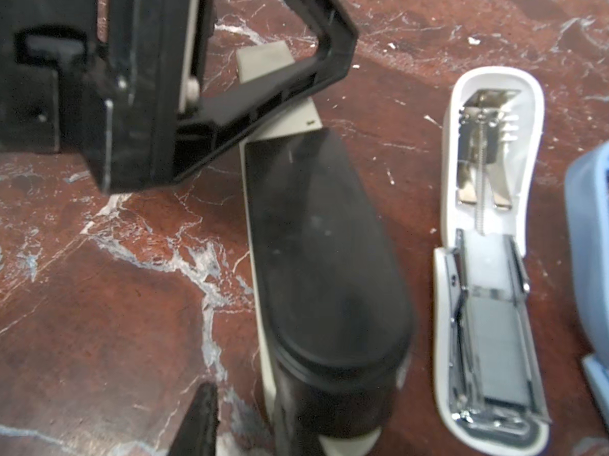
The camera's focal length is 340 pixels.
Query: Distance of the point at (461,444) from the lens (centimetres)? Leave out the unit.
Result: 11.5
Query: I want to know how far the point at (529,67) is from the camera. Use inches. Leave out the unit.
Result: 7.6
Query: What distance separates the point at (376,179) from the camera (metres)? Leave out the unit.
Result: 0.159
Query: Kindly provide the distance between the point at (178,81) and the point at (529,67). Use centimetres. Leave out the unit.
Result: 19.5
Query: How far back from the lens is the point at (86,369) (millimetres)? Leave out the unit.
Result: 118
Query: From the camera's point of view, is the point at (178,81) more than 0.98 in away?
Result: yes
